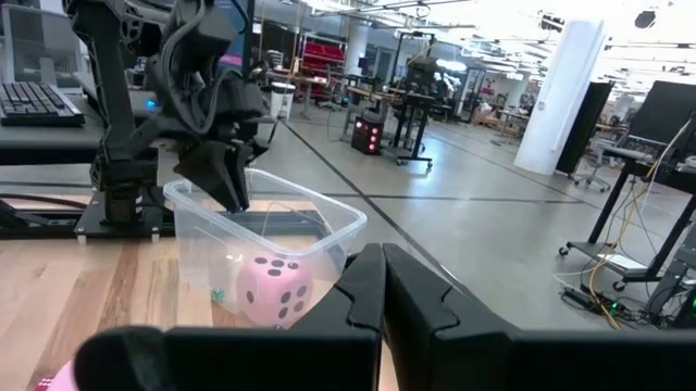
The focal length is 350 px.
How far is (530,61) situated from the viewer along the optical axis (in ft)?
19.324

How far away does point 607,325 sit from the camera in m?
2.239

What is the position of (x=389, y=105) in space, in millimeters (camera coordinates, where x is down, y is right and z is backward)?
(-1317, 600, -5119)

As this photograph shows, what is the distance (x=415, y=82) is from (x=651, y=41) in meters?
3.548

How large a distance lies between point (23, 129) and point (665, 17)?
7000 millimetres

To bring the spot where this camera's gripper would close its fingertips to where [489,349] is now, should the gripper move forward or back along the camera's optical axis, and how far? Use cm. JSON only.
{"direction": "back", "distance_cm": 6.8}

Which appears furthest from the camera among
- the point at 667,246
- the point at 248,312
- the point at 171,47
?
the point at 667,246

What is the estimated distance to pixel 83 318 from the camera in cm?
43.5

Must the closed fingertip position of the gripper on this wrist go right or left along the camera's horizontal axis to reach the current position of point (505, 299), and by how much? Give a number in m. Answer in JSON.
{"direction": "right", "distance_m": 1.003}

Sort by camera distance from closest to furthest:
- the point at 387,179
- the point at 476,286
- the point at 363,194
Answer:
the point at 476,286 → the point at 363,194 → the point at 387,179

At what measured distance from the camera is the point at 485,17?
5733 mm

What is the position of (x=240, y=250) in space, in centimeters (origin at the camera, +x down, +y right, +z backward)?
(6.8, -13.5, -44.3)

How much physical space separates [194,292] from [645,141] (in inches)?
130.24

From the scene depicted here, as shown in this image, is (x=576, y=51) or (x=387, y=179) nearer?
(x=387, y=179)

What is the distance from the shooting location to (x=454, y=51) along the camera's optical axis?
604.6cm

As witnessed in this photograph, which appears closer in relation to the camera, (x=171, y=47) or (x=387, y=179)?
(x=171, y=47)

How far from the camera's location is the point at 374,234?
108.86 inches

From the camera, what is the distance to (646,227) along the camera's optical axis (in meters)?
3.562

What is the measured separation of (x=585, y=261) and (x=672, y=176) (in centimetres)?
97.6

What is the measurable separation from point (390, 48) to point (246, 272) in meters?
6.018

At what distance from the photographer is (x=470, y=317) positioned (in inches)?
2.44

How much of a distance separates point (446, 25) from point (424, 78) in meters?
1.760

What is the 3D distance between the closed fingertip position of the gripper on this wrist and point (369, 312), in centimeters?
4.6

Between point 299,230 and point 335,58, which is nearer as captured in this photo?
point 299,230

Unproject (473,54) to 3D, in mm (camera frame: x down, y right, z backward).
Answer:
(-2430, 2143, -6013)

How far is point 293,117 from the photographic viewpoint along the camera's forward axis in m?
6.211

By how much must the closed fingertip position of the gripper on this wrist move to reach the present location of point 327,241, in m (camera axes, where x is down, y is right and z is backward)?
(0.037, -0.036, -0.323)
